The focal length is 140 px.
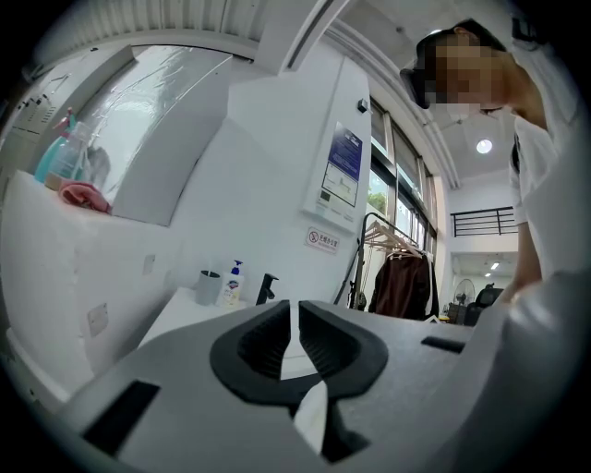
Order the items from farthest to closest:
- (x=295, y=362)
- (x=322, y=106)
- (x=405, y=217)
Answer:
(x=405, y=217)
(x=322, y=106)
(x=295, y=362)

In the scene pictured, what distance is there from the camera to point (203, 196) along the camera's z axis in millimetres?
578

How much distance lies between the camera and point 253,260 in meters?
0.674

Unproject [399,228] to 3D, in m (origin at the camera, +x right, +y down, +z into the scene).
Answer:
(1.717, -0.094, 1.939)

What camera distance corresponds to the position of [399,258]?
122.2 cm

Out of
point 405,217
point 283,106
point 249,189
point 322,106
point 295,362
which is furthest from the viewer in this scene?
point 405,217

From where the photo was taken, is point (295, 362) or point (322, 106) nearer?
point (295, 362)

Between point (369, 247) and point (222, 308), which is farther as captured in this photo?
point (369, 247)

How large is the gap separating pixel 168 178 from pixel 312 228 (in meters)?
0.736

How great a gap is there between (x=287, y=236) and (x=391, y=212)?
176.7 cm

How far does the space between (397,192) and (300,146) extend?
179.0 centimetres

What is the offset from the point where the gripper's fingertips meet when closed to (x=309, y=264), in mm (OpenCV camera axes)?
(90, 126, 701)

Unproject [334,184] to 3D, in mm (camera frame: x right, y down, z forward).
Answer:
(273, -330, 866)

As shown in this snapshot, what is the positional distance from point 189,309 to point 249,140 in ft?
2.771

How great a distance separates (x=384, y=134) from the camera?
223.7cm

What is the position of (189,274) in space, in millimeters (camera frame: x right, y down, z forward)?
(-470, 184, 538)

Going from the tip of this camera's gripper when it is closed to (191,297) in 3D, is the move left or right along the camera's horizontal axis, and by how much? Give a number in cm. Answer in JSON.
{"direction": "left", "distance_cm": 41.6}

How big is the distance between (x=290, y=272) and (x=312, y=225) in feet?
1.000

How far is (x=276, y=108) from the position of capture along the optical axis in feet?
2.458

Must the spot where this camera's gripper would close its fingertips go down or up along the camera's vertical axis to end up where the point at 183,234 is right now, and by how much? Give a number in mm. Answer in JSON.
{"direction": "up", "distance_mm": 54}

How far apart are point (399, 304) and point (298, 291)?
1025mm

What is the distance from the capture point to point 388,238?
40.45 inches

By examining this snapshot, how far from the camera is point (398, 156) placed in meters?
2.416

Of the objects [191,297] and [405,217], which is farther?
[405,217]

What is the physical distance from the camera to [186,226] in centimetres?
54.3

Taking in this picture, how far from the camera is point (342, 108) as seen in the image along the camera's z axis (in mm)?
1007

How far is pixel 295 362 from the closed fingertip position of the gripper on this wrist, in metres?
0.472
